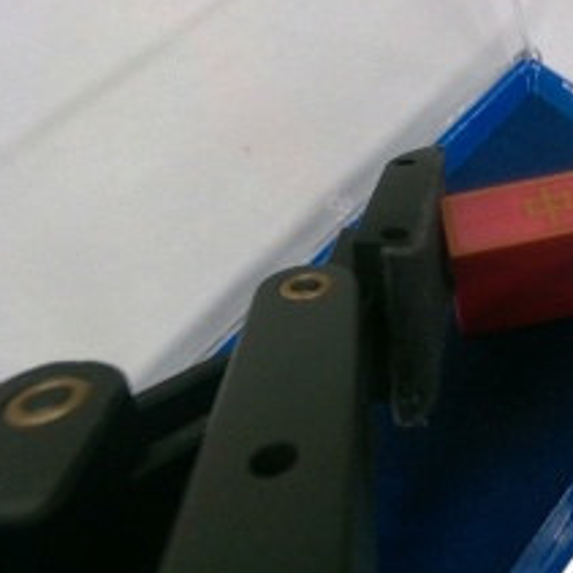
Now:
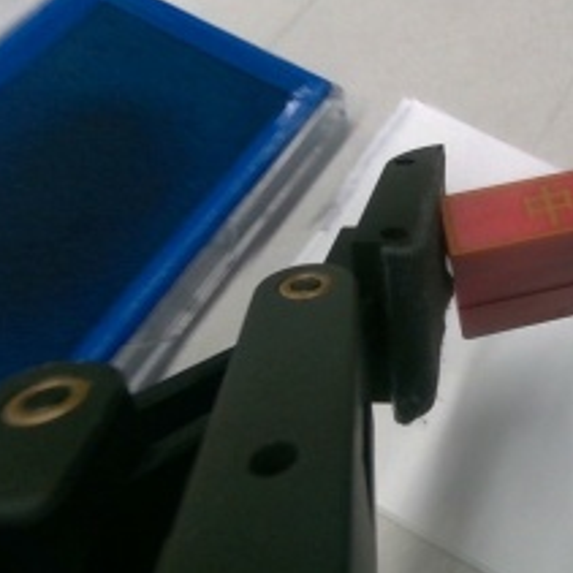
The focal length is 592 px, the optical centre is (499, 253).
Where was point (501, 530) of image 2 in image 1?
out of view
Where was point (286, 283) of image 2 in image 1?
on the gripper
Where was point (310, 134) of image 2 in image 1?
out of view
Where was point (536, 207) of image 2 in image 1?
moved
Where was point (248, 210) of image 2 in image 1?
out of view
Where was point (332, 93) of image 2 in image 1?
out of view
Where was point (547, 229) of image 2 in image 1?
moved
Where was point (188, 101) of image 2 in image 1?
out of view
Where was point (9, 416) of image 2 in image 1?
on the gripper
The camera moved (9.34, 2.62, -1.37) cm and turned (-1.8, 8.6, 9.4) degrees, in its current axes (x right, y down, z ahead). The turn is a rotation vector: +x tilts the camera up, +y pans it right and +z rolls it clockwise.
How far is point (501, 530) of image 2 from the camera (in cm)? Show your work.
In image 1: out of view, so can't triangulate
Estimated depth ≈ 13.8 cm
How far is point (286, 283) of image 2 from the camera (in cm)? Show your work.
In image 1: it moves with the camera, so can't triangulate
Estimated depth ≈ 7.2 cm
